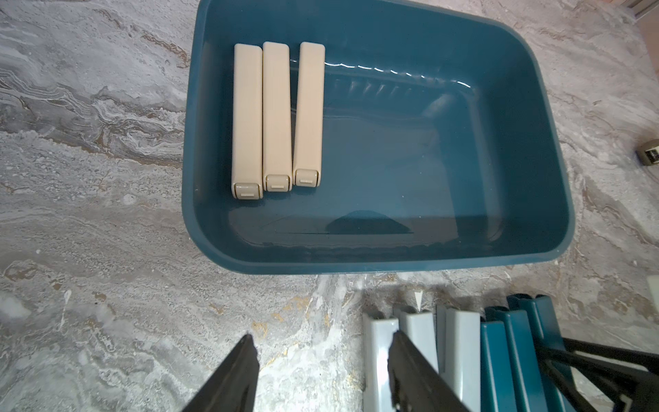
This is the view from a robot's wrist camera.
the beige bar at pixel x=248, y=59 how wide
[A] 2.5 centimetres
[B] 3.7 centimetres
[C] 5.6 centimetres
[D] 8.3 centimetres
[A] 2.5 centimetres
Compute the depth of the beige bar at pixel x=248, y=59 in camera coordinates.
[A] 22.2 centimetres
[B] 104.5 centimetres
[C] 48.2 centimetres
[A] 22.2 centimetres
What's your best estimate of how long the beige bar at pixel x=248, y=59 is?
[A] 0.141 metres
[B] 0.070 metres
[A] 0.141 metres
